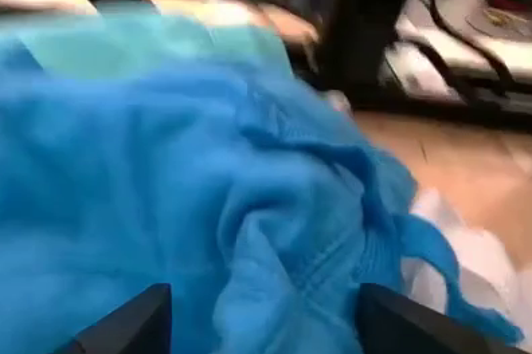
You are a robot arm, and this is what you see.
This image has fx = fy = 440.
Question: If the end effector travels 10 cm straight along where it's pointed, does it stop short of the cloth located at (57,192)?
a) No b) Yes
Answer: a

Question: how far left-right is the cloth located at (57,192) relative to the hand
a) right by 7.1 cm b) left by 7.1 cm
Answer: b

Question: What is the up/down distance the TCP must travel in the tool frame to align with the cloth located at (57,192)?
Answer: up by 1.6 cm

